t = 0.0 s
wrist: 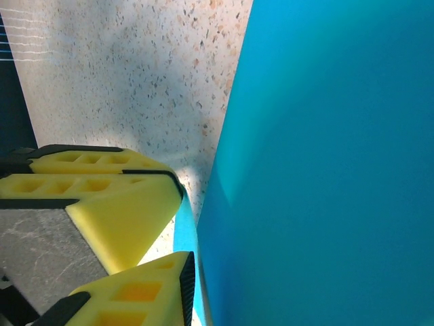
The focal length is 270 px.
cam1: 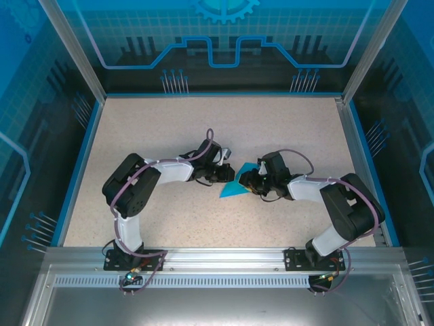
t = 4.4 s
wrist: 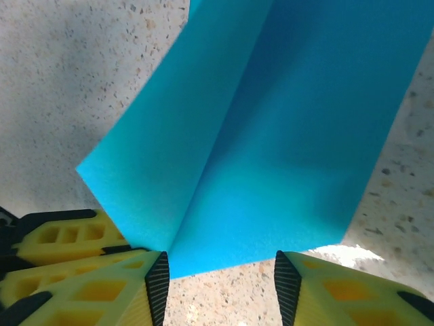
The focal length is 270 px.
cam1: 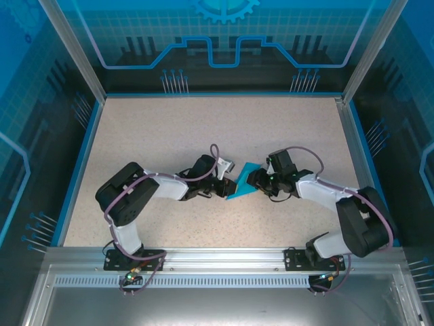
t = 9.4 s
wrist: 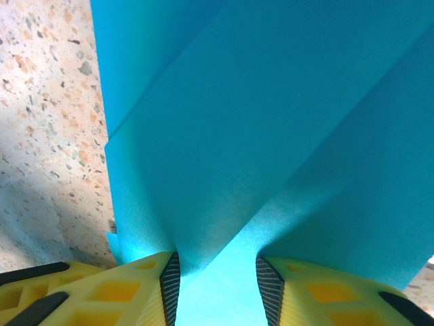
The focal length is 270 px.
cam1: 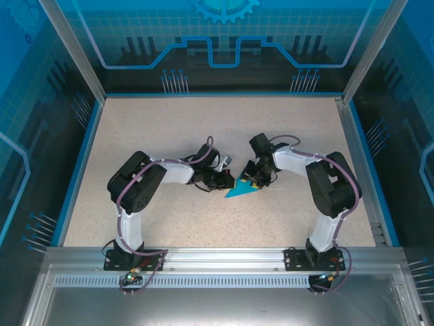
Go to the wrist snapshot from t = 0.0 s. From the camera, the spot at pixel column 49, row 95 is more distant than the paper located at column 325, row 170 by 30.1 cm.
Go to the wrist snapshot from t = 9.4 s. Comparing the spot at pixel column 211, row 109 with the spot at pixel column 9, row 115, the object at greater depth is the spot at pixel column 9, row 115.
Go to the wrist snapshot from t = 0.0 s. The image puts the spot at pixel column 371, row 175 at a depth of 6.8 cm.
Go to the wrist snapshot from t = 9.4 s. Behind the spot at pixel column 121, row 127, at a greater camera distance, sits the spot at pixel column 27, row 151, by 2.6 cm.
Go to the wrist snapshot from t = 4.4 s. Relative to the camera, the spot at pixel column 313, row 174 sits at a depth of 10.3 cm.
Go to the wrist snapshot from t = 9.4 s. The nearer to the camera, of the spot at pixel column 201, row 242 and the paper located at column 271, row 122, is the paper located at column 271, row 122.
